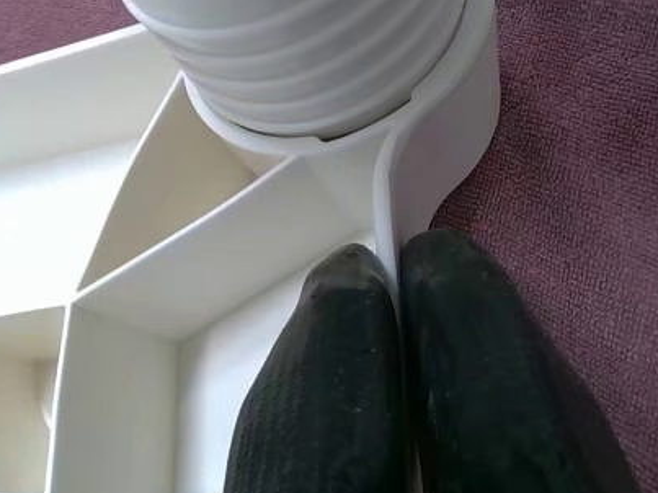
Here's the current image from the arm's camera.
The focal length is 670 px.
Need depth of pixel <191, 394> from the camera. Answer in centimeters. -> I'd say 14.2 centimeters.
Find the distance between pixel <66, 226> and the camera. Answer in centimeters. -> 17.6 centimeters, roughly.
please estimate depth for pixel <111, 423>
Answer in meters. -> The depth is 0.133 meters.
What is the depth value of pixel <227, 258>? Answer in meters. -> About 0.129 meters from the camera.
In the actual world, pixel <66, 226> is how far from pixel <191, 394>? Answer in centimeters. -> Looks like 6.4 centimeters.
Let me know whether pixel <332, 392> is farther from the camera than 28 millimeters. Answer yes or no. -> Yes
